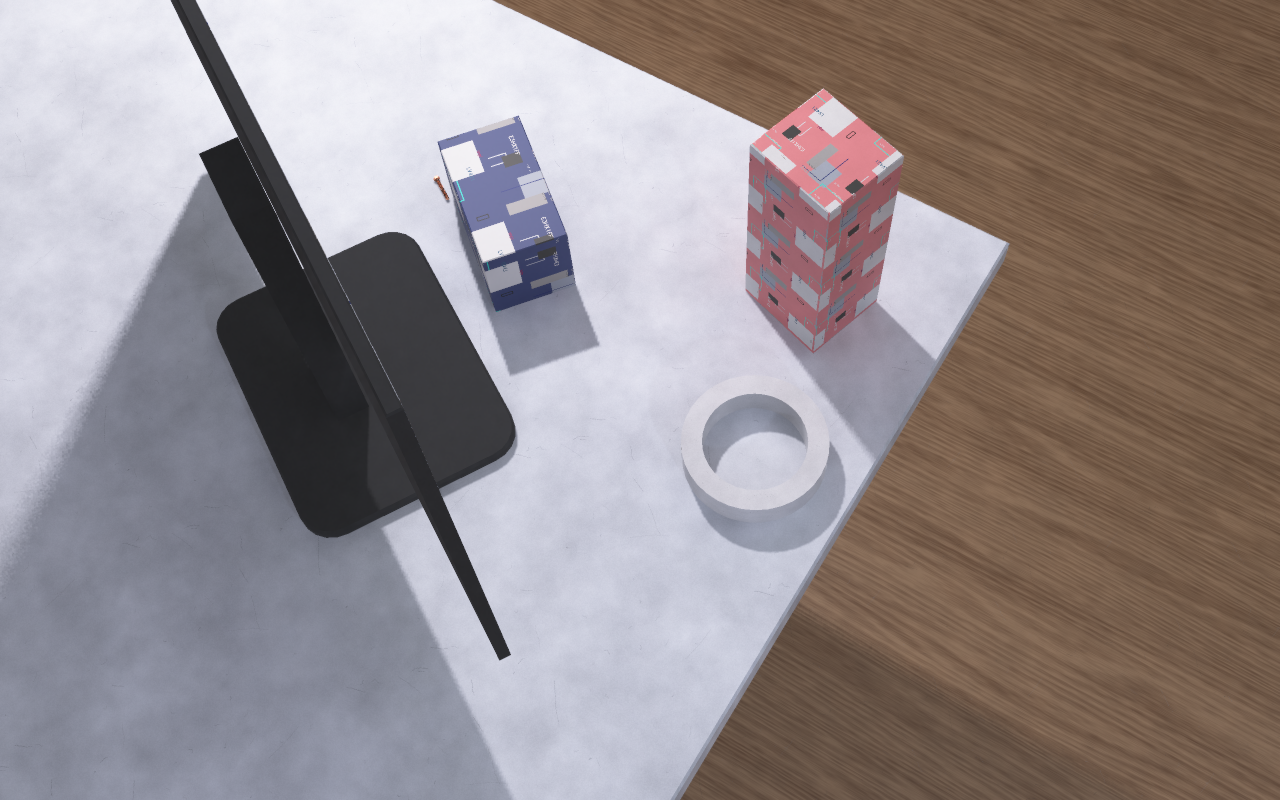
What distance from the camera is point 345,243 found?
1183mm

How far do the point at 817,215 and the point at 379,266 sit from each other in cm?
37.5

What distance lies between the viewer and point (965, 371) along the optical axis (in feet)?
6.300

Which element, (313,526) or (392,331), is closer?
(313,526)

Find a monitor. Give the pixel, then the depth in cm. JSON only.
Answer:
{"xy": [402, 326], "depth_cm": 113.5}

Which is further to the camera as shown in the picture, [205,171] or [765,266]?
[205,171]

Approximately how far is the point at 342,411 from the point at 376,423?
2.6 cm

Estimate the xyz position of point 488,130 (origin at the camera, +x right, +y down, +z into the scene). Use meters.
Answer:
(-0.116, -0.206, 1.134)

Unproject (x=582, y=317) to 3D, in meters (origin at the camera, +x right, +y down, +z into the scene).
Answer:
(-0.044, -0.064, 1.142)

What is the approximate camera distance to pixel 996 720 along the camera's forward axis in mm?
1720

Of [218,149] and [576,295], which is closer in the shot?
[218,149]

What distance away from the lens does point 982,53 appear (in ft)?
7.036

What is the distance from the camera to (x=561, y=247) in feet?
3.613

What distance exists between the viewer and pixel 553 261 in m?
1.114

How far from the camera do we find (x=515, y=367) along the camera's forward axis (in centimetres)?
112.6

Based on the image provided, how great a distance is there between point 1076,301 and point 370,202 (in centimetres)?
109.9

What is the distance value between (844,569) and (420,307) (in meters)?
0.836

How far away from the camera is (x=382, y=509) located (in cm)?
106.9
